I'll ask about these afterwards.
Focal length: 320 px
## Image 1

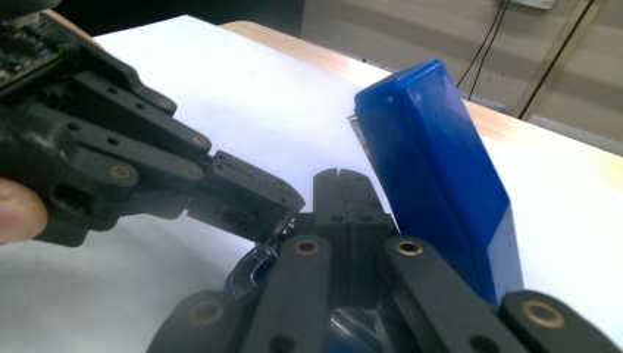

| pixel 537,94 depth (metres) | 1.144 |
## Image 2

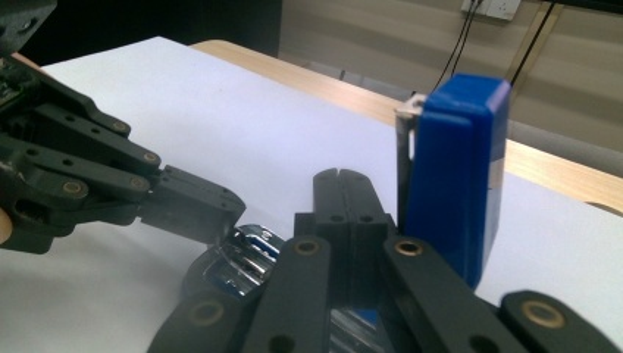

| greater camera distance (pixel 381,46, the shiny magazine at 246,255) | pixel 381,46 |
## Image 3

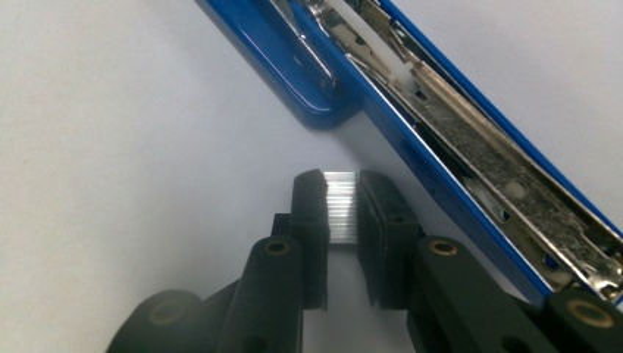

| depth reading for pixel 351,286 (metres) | 0.106 |
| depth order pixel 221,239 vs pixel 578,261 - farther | pixel 221,239 |
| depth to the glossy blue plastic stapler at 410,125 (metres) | 0.087 |
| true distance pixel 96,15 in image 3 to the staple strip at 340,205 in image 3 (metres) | 0.135 |
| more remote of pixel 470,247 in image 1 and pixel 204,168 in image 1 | pixel 204,168 in image 1 |
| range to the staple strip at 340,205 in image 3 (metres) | 0.093 |
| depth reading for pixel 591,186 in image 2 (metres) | 0.292 |
